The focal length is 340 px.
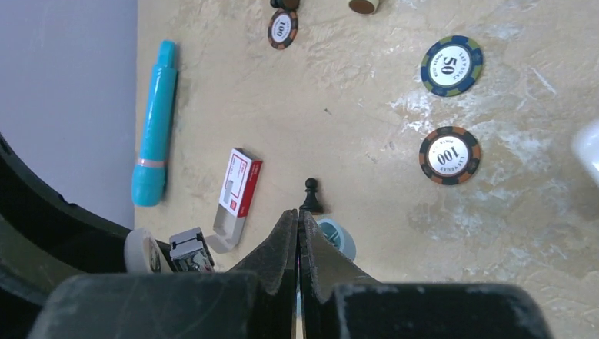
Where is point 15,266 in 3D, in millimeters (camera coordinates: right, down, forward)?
(-71, 24, 82)

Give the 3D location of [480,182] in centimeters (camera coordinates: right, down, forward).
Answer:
(11.6, 0.8, 21.3)

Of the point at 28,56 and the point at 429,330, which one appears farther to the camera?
the point at 28,56

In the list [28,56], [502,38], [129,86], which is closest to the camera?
[502,38]

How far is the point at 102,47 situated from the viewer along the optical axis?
589mm

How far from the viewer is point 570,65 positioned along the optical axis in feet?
0.598

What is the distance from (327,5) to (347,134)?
0.380ft

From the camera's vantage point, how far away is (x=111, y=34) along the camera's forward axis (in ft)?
1.959

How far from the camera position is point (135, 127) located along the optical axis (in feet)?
1.918

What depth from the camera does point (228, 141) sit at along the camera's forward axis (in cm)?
39.4

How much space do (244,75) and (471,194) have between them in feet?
0.864

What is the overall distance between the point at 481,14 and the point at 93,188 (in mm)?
635

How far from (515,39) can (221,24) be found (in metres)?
0.315

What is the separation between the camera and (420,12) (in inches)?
9.41

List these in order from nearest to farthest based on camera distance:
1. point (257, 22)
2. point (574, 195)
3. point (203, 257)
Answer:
1. point (203, 257)
2. point (574, 195)
3. point (257, 22)

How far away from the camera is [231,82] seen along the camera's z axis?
389mm

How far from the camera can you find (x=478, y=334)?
0.029 m

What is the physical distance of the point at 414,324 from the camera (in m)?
0.030

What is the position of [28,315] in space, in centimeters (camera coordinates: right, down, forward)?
(-7.7, 4.1, 9.3)

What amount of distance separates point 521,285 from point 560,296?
1.9 cm

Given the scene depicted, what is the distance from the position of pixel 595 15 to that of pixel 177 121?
1.465 ft

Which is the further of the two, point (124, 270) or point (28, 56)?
point (28, 56)

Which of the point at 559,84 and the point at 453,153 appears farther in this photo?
the point at 453,153
